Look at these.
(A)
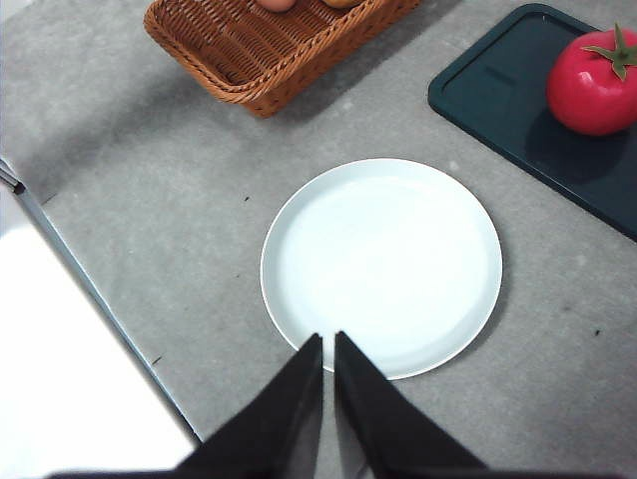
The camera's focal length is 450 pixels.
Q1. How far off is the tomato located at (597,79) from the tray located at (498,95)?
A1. 0.094m

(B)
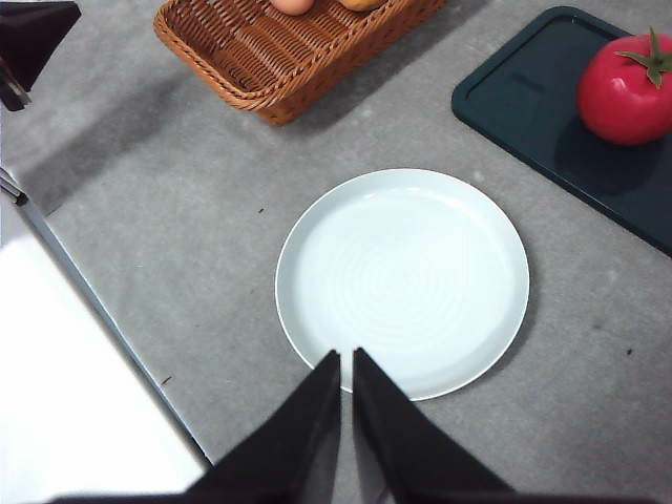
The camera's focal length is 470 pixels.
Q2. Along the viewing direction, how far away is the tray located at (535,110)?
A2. 0.408m

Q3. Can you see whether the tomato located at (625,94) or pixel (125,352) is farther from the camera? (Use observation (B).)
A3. pixel (125,352)

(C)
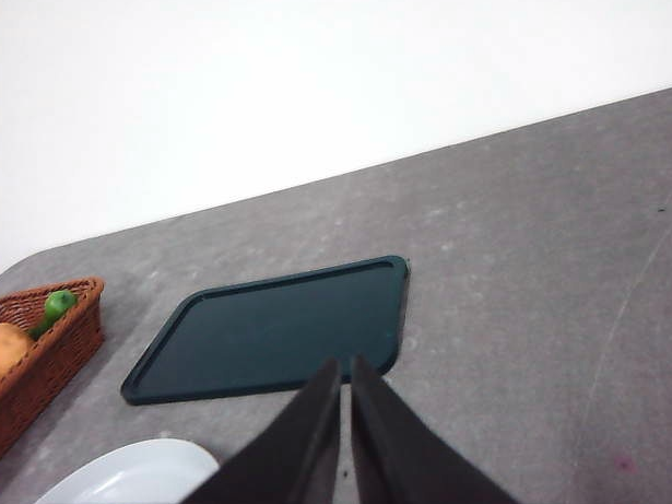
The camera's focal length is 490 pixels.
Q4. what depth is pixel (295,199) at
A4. 0.735m

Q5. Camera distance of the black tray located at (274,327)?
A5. 0.467m

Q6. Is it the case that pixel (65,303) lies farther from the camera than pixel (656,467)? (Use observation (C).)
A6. yes

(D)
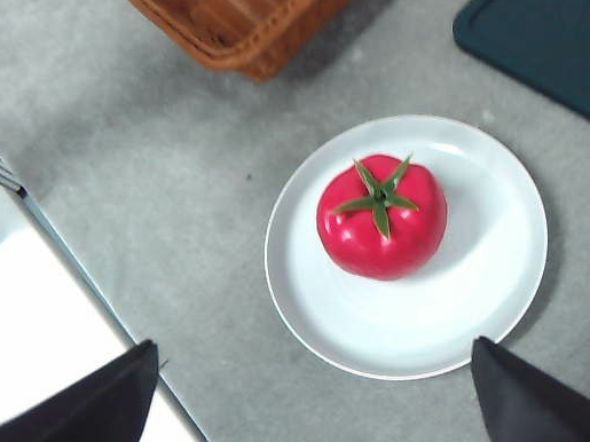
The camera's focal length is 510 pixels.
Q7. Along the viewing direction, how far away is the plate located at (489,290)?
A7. 0.320m

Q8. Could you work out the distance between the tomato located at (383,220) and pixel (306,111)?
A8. 0.166m

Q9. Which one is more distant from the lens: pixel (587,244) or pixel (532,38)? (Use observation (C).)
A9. pixel (532,38)

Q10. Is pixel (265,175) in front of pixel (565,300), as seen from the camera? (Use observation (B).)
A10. no

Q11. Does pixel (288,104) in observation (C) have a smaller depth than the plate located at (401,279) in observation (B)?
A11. no

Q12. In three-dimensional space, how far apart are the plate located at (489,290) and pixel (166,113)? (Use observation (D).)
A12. 0.326m

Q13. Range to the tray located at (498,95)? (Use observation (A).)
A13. 0.411m

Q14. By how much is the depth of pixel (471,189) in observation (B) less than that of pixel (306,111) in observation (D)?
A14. 0.058m

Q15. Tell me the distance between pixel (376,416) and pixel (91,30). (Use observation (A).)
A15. 0.657m

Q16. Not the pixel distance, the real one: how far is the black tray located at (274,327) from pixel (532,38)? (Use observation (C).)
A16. 0.479m

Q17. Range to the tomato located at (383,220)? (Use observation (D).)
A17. 0.297m

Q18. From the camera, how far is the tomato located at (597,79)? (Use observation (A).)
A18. 0.326m

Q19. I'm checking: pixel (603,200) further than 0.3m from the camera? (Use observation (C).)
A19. yes

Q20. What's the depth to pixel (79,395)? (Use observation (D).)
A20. 0.095m

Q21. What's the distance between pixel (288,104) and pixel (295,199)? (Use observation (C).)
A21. 0.137m

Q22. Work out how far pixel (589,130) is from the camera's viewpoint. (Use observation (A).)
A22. 0.351m

